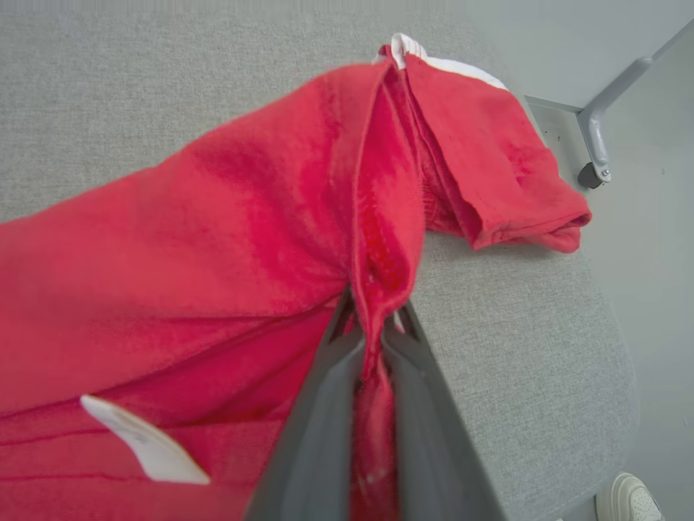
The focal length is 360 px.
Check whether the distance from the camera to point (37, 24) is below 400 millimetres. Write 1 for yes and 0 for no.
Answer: 1
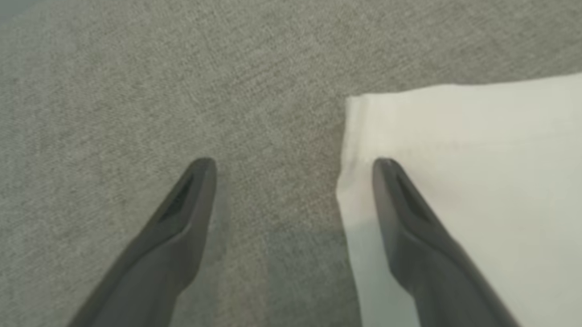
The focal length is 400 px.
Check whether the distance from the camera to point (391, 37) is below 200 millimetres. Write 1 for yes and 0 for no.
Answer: 1
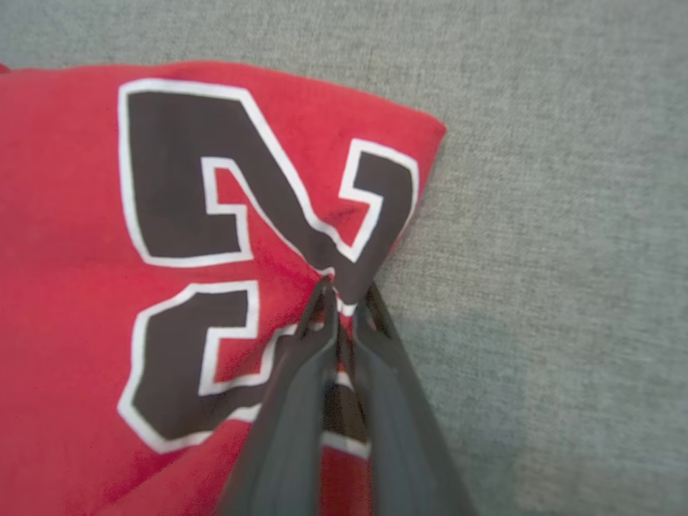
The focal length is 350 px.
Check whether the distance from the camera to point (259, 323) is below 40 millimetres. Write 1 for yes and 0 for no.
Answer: 0
